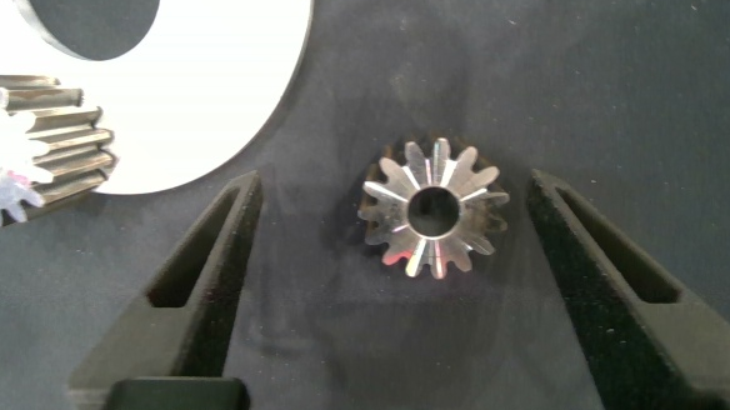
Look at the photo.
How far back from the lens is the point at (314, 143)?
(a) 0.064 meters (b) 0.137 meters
b
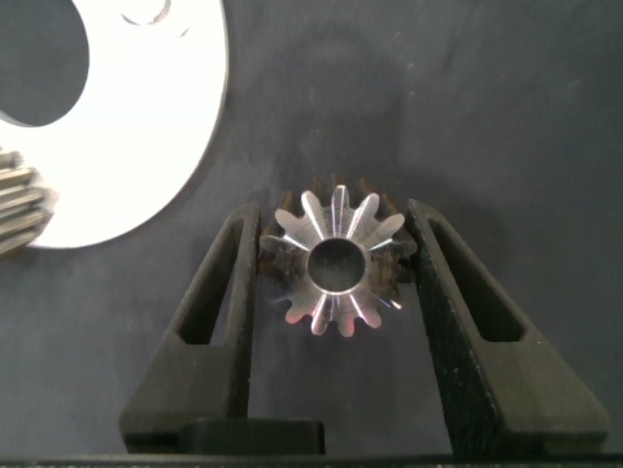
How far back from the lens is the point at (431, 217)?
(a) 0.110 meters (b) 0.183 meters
a
